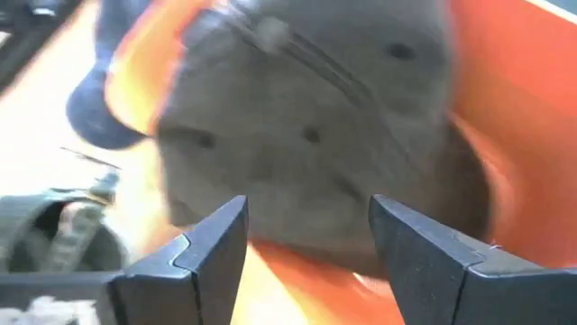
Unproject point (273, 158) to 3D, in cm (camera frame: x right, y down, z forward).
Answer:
(-0.7, -0.2, 15.0)

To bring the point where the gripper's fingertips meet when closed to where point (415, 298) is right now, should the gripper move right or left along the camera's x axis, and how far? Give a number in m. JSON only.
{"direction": "right", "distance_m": 0.024}

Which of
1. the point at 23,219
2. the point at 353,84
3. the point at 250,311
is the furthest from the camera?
the point at 250,311

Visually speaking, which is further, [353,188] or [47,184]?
[47,184]

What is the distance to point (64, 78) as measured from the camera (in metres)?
0.429

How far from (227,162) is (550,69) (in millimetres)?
152

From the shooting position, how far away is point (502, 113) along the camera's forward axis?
148 mm

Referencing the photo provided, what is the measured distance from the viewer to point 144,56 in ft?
0.687

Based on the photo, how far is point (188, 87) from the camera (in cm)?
14.2

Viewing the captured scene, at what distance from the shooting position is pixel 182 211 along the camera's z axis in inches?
6.45

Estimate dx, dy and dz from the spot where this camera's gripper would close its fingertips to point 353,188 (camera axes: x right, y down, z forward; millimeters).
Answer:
(22, -6, 36)

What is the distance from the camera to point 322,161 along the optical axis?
14.8 cm

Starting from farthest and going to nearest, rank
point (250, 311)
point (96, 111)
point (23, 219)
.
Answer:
point (96, 111) → point (250, 311) → point (23, 219)

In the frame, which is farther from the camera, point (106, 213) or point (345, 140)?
point (106, 213)

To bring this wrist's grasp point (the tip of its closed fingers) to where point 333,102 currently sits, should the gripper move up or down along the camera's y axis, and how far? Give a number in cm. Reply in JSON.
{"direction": "up", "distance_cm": 4.7}

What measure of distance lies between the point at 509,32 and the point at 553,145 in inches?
2.24

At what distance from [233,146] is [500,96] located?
0.136m

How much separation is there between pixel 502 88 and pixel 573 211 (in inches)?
2.69

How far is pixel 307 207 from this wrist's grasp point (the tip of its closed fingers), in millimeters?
42

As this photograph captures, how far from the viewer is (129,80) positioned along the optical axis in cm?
20.5

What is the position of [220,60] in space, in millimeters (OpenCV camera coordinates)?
(-32, -48, 138)

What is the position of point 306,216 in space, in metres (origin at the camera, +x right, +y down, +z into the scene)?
(0.010, 0.027, 0.150)

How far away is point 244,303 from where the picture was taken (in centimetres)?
26.1

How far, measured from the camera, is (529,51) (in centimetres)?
12.8

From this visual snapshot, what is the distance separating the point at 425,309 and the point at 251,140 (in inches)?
4.07

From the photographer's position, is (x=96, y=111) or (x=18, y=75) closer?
(x=96, y=111)

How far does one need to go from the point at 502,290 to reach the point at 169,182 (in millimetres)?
150
